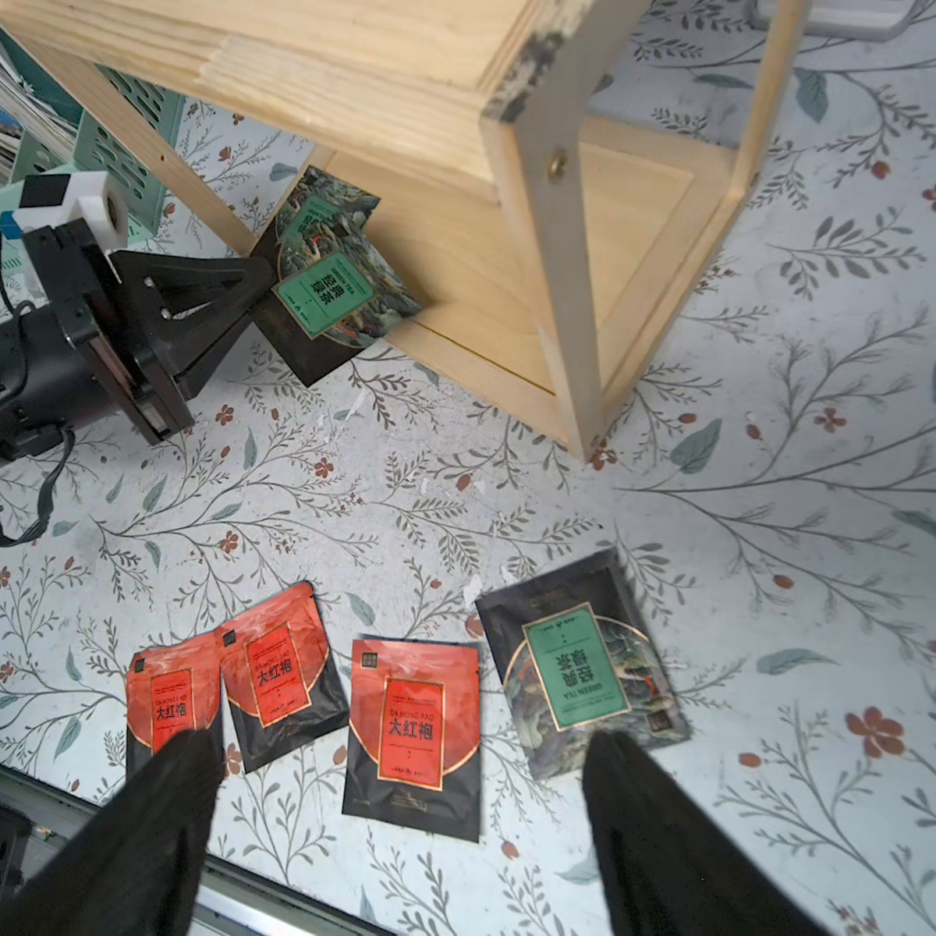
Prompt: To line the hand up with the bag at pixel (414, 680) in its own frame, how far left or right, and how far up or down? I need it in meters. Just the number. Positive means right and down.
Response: (0.004, 0.156)

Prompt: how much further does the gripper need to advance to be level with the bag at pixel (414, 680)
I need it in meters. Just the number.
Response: 0.157

